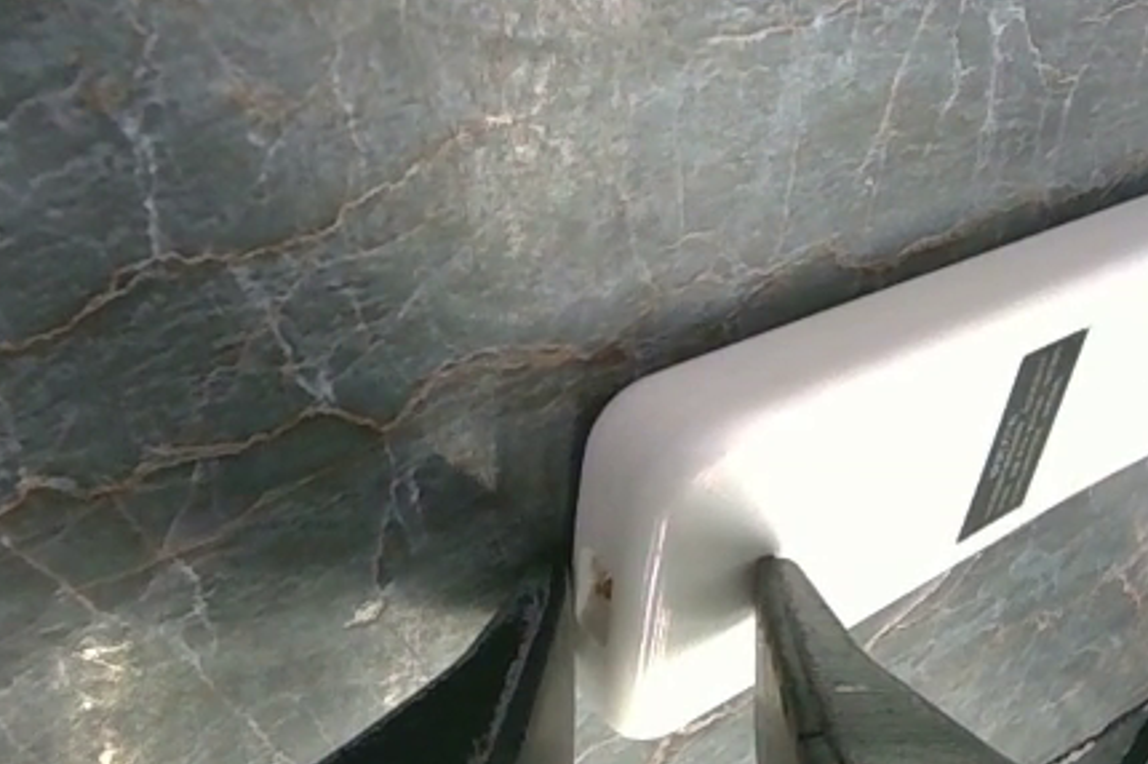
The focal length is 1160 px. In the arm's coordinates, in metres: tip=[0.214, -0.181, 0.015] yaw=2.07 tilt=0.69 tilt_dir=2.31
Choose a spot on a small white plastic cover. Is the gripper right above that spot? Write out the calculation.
Small white plastic cover: at (855, 444)
Spot straight below the gripper: (665, 578)
Gap right in the picture ≈ 0.025 m
Gap up in the picture ≈ 0.014 m
Picture right, in the arm's axes = (cos(yaw), sin(yaw)) = (cos(2.07), sin(2.07)) = (-0.479, 0.878)
Picture up, in the arm's axes = (-sin(yaw), cos(yaw)) = (-0.878, -0.479)
Move = gap right × picture right + gap up × picture up = 0.025 × (-0.479, 0.878) + 0.014 × (-0.878, -0.479) = (-0.024, 0.015) m
Target = tip + move = (0.214, -0.181) + (-0.024, 0.015) = (0.190, -0.166) m
Length of the move = √((-0.024)² + 0.015²) = 0.028 m
Lined up (within 0.02 m)? 0.028 ≥ 0.02, so no
